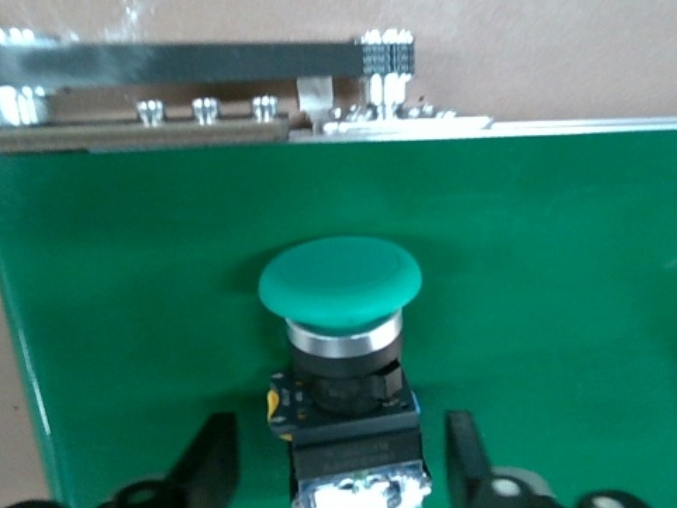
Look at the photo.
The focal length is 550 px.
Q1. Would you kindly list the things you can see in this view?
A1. I can see a push button with a green mushroom-shaped head, a green panel, a dark bar with metal fittings, a tan surface and dark gripper fingers.

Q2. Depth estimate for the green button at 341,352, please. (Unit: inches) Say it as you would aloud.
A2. five inches

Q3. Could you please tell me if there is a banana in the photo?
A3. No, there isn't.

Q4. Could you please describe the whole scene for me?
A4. A push button with a rounded green head, a silver ring and a black body lies against a glossy green surface. Behind it, a dark bar and some shiny metal fittings run along the top of the view, against a tan background. Two dark gripper fingers reach in from the bottom edge, one on either side of the button's body.

